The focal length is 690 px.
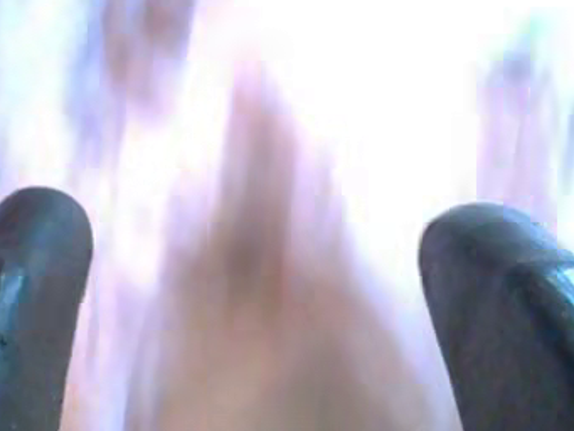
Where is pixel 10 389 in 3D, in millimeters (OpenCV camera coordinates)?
(-26, 17, 63)

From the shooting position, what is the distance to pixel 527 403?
76 millimetres

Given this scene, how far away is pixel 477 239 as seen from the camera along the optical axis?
0.091m

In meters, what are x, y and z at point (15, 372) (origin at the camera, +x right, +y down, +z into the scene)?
(-0.027, 0.016, 0.064)

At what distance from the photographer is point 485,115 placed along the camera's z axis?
1.086 ft

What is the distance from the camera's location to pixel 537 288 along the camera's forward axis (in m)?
0.075

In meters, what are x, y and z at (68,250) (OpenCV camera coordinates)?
(-0.030, 0.005, 0.089)

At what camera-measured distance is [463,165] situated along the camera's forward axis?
313 mm

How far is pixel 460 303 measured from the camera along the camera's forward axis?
9.5 centimetres

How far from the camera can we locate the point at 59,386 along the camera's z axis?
0.287ft

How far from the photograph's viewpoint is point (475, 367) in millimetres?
90

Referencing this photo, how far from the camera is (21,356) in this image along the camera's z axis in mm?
66
